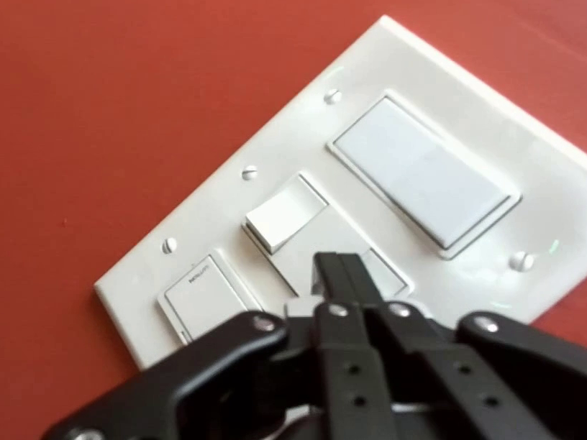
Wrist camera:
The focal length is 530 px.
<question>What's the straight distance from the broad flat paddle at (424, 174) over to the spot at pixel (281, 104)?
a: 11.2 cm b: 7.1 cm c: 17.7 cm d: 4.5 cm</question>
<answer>b</answer>
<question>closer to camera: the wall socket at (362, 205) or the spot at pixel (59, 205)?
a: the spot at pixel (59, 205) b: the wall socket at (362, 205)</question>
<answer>b</answer>
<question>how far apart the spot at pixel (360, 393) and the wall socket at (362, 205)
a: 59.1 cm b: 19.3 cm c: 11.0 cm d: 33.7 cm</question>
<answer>c</answer>
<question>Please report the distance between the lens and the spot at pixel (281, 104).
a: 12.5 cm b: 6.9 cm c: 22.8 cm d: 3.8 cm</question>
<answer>c</answer>
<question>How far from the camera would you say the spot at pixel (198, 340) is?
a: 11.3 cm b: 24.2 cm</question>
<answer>a</answer>
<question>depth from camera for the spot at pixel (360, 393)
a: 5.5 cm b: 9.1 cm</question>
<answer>b</answer>
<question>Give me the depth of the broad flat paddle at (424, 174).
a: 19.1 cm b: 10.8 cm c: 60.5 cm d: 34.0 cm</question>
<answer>a</answer>
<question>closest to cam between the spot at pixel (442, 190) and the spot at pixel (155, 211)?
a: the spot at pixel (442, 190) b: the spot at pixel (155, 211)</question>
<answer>a</answer>
